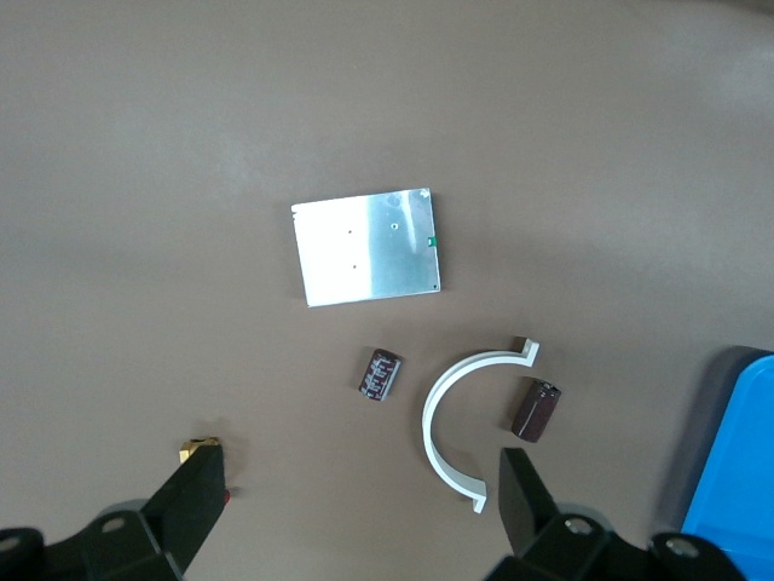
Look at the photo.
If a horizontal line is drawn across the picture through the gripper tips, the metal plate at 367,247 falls above it.
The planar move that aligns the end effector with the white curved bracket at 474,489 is 10 centimetres to the right and 18 centimetres down.
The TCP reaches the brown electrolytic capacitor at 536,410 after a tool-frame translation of 16 centimetres to the right, 8 centimetres down and 31 centimetres forward.
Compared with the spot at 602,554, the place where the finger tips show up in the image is higher.
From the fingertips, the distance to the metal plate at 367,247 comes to 30 centimetres.
